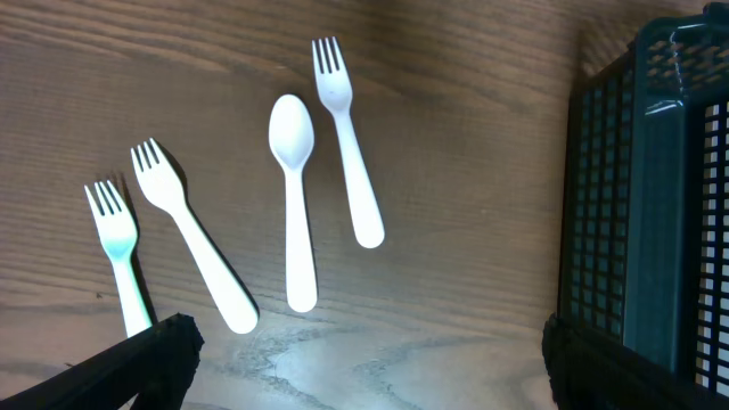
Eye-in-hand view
If something is placed just right of the small fork located at (161, 183) in the picture, is it on the side of the small fork located at (161, 183) that faces the slim fork located at (330, 68)? Format: JSON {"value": "yes"}
To find the small fork located at (161, 183) in the image after spotting the slim fork located at (330, 68), should I look left or right? Format: JSON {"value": "left"}
